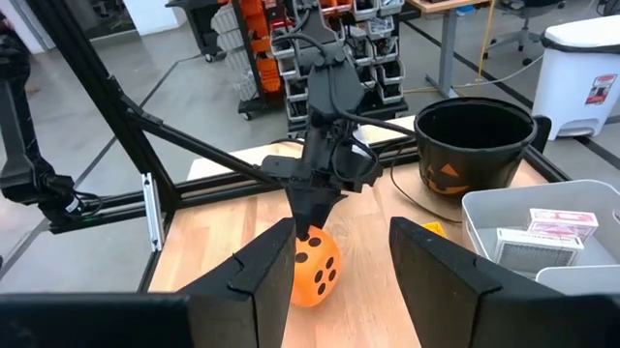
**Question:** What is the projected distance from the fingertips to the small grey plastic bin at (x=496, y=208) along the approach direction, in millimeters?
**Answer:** 321 millimeters.

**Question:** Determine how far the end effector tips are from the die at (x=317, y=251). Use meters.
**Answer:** 0.305 meters.

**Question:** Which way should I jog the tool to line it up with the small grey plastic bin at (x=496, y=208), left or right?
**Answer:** Right.

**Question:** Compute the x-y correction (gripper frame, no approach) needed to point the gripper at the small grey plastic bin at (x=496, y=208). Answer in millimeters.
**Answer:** Right: 265 millimeters; down: 153 millimeters.

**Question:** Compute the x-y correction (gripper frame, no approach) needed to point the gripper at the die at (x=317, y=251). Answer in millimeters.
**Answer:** Left: 4 millimeters; down: 178 millimeters.

